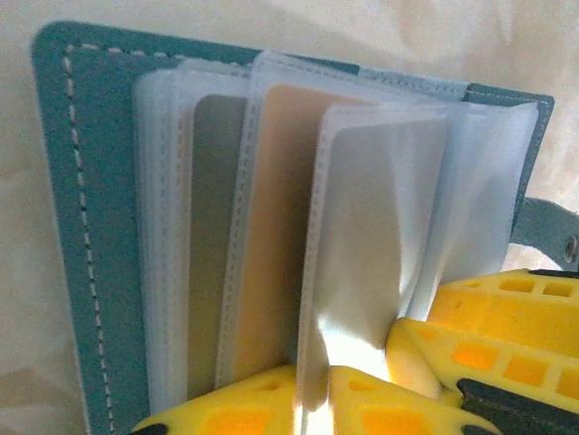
Q: to reach the slate-blue card holder at pixel (89, 198) the gripper should move how much each direction in its frame
A: left by 3.4 cm, up by 5.2 cm, back by 1.4 cm
Q: Would you say the end effector should go up or down, in its camera view, to point directly at the silvery card at pixel (213, 227)?
A: up
Q: Move the jaws to point at the tan card at pixel (277, 227): how far each way?
A: left by 0.7 cm, up by 4.0 cm
